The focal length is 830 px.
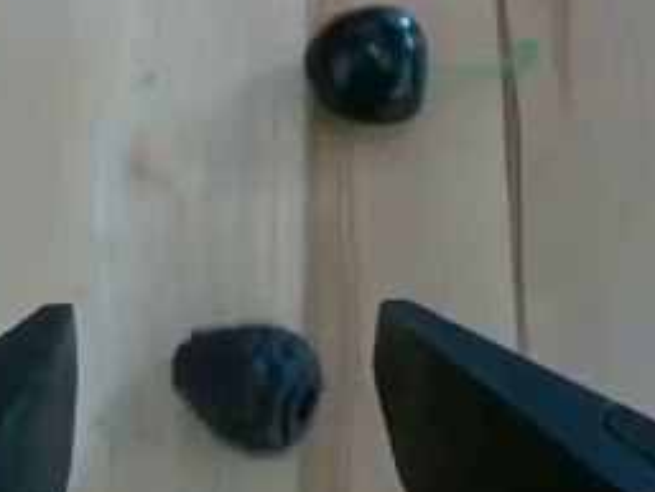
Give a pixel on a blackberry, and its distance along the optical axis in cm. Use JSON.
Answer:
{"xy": [248, 386], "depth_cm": 14.6}

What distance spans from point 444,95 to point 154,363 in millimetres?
85

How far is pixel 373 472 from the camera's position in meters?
0.163

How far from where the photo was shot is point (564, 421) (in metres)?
0.080

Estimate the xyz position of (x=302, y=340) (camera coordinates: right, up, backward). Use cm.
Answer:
(-0.5, -1.7, -15.2)

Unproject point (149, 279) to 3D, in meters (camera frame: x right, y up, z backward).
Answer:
(-0.036, -0.007, -0.163)

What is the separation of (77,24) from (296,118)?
0.052m

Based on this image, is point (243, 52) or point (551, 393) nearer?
point (551, 393)

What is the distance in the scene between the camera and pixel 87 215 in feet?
0.536

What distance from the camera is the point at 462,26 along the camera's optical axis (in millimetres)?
193

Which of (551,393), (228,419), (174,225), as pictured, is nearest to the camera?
(551,393)

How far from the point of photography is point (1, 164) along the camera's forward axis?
16.2 centimetres

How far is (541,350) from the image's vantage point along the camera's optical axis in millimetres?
177

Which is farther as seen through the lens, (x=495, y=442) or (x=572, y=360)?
(x=572, y=360)

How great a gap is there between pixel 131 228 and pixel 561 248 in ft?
0.292

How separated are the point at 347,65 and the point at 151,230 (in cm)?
5.1

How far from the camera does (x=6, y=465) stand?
0.226 ft

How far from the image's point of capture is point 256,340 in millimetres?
149
